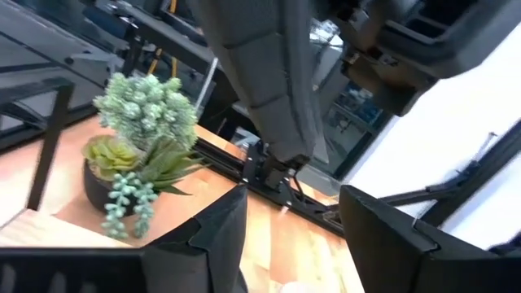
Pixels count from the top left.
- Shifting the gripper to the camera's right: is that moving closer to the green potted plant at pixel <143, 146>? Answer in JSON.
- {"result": "no"}
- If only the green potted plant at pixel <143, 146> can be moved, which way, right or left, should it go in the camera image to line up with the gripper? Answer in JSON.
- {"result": "right"}
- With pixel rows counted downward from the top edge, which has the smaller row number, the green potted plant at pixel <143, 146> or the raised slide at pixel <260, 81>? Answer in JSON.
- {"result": "the raised slide"}
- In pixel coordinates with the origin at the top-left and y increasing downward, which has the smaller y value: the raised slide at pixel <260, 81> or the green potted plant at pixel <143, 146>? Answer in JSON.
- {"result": "the raised slide"}
